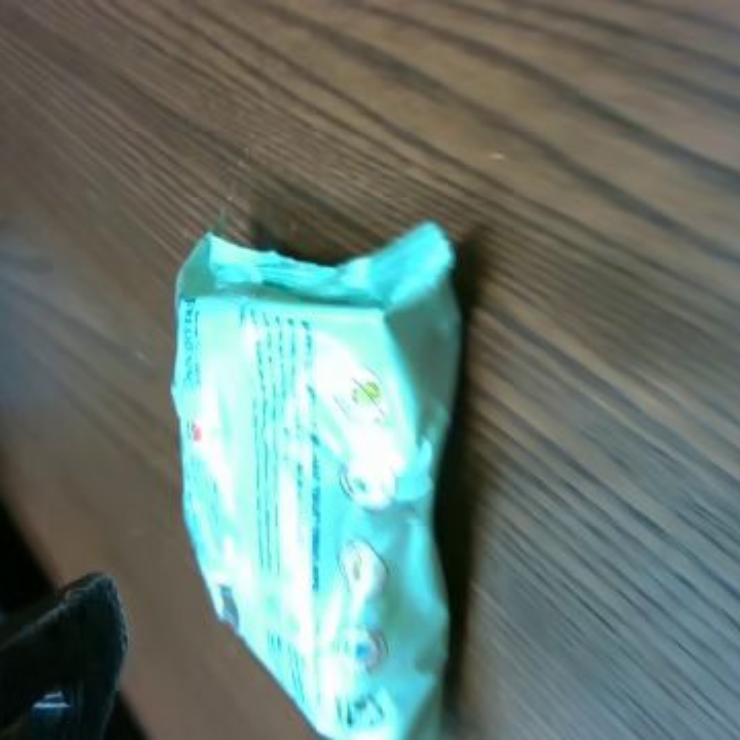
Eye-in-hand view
Prompt: Tell me whether the jaws would still fall short of the teal pouch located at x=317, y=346 once pushed 0.72 inches along their axis.
a) Yes
b) No
Response: a

Prompt: Compute the lateral displacement of the teal pouch from the center of the fingertips.
a) 0.9 inches right
b) 0.9 inches left
Response: b

Prompt: In the camera on the hand, the teal pouch is how much up or down from the gripper center line?
a) 0.9 inches up
b) 0.9 inches down
Response: a

